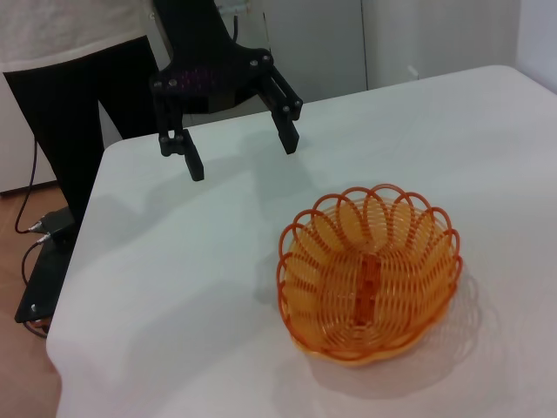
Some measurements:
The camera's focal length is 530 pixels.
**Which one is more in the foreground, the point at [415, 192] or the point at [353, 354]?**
point at [353, 354]

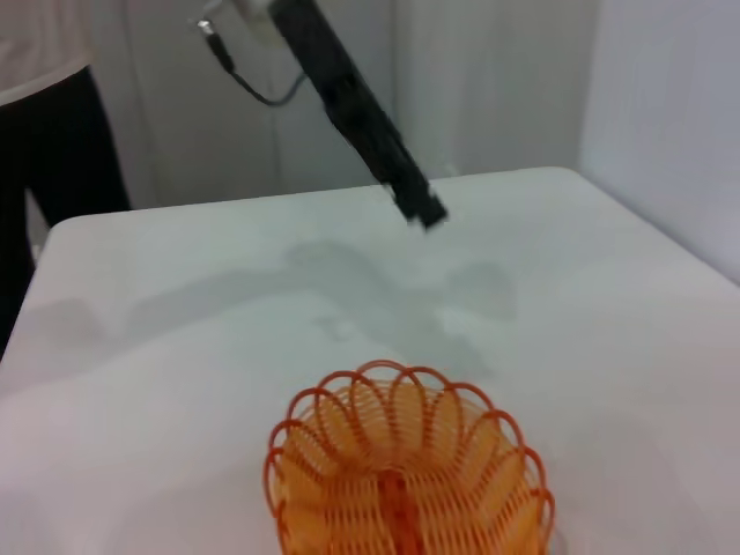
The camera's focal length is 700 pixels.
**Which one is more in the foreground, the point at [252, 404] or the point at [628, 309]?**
point at [252, 404]

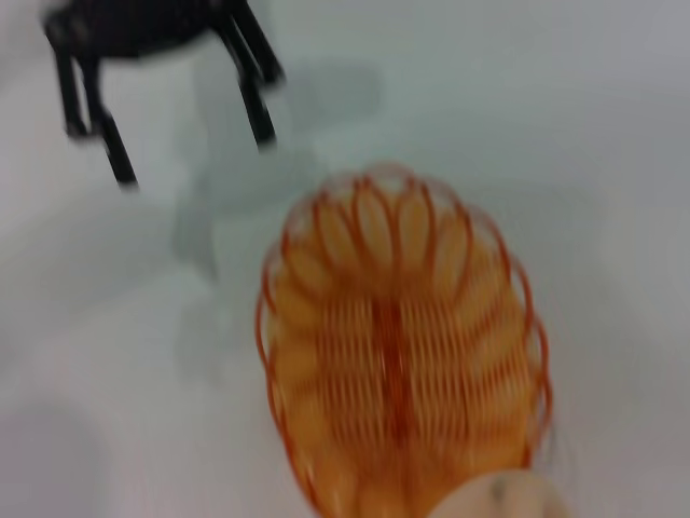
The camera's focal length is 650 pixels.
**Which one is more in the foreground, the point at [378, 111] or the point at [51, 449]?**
point at [51, 449]

